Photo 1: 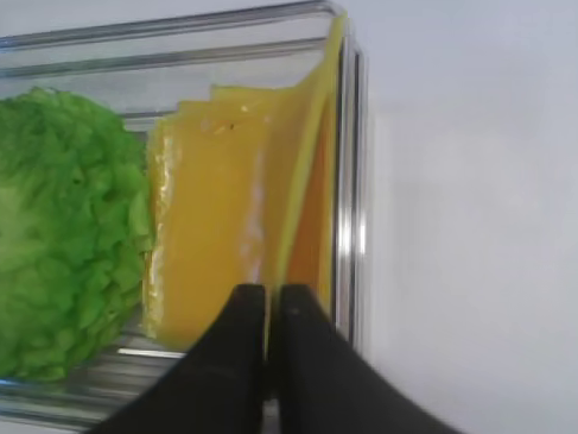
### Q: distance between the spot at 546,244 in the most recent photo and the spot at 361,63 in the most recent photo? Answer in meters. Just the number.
0.099

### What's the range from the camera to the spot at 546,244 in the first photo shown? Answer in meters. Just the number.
0.212

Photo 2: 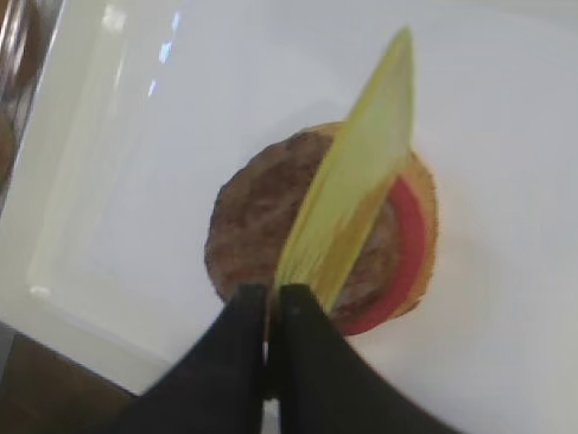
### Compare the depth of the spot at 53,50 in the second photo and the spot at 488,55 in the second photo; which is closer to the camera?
spot at 488,55 in the second photo

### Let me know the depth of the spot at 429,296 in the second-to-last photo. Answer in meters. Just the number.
0.222

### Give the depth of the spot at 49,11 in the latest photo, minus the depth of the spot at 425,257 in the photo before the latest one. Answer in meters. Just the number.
0.144

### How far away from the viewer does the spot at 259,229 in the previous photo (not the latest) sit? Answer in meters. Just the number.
0.197

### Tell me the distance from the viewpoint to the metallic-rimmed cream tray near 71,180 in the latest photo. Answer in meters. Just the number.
0.354

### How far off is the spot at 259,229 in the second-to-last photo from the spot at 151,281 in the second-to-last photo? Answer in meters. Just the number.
0.053

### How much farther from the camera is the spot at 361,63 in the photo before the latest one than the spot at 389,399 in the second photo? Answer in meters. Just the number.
0.162

